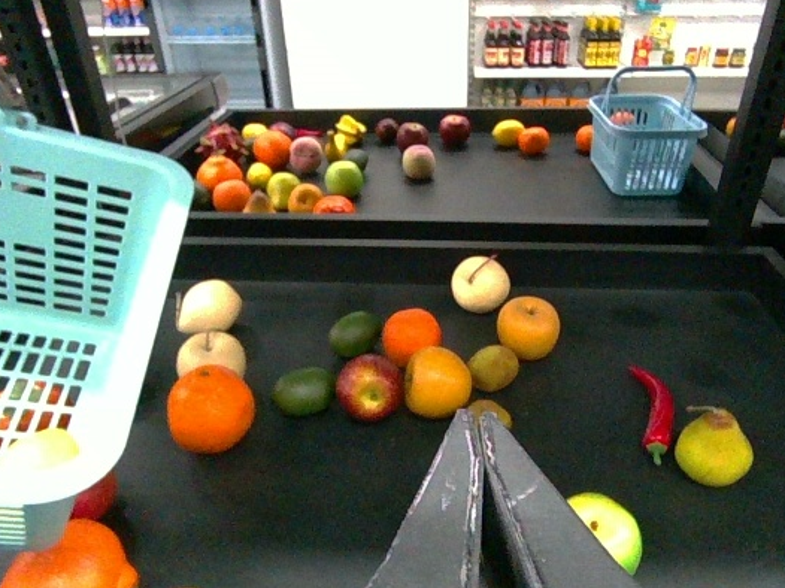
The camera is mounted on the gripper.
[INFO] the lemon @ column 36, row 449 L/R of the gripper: left
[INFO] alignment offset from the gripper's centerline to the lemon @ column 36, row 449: 0.291 meters to the left / 0.241 meters down
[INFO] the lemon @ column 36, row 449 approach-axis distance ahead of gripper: 0.241 meters
